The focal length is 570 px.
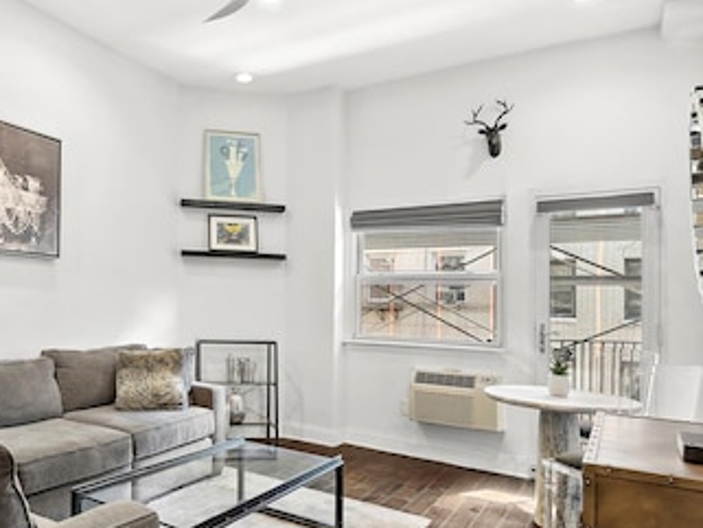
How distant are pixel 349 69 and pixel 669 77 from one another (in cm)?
209

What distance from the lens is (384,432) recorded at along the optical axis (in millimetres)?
4764

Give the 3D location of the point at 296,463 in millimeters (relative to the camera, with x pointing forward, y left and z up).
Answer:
(2788, 285, -1001)

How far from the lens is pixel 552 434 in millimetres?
3260

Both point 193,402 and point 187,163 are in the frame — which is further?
point 187,163

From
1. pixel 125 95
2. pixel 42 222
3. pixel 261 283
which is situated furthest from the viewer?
pixel 261 283

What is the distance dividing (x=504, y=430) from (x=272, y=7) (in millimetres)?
3272

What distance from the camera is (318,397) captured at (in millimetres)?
4863

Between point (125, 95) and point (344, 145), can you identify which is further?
point (344, 145)

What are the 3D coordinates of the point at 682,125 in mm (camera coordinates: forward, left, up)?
(4209, -1982, 823)

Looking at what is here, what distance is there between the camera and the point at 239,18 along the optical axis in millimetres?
3819

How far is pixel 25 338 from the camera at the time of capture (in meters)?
3.27

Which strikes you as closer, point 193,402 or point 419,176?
point 193,402

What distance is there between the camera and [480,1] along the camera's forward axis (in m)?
3.87

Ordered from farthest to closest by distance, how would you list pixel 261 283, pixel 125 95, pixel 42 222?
pixel 261 283 > pixel 125 95 > pixel 42 222

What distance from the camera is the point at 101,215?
12.9 feet

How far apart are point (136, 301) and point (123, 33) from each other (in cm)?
190

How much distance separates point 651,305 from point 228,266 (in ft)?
10.0

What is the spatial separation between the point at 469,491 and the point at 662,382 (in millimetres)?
1255

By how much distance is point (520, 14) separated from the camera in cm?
407

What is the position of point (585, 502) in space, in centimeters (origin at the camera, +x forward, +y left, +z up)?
(156, -57, -62)

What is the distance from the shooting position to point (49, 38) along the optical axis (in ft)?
11.8

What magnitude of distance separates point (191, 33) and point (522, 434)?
3648 millimetres
